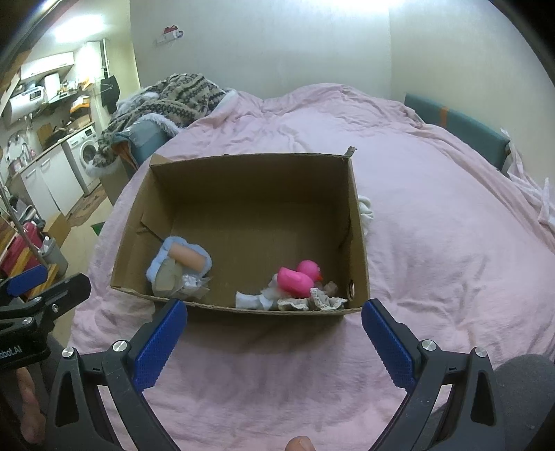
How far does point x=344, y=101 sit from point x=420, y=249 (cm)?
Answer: About 122.7cm apart.
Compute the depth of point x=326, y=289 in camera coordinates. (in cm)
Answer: The depth is 24.4cm.
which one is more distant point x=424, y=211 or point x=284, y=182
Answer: It would be point x=424, y=211.
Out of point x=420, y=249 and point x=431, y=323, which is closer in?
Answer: Going with point x=431, y=323.
